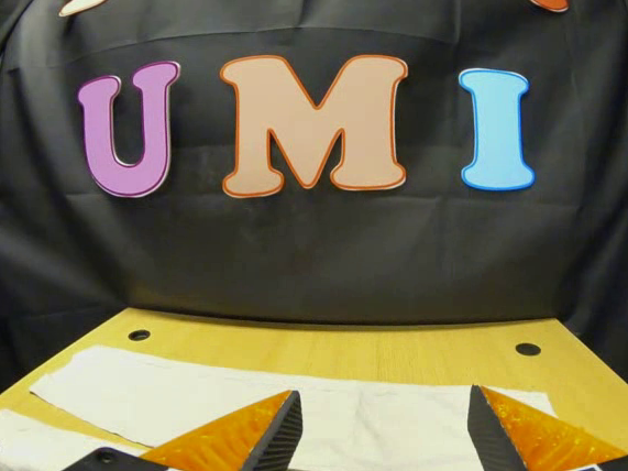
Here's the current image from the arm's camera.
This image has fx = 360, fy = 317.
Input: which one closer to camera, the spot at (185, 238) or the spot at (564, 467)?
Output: The spot at (564, 467).
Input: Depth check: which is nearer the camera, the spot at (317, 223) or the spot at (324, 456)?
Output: The spot at (324, 456).
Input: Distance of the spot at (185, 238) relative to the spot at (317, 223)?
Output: 288 millimeters.
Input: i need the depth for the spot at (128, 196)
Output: 701 millimeters.
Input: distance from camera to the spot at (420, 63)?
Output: 610 millimeters.
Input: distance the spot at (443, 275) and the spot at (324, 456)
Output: 478 millimeters.
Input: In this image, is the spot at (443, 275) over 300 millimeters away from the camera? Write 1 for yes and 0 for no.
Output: 1
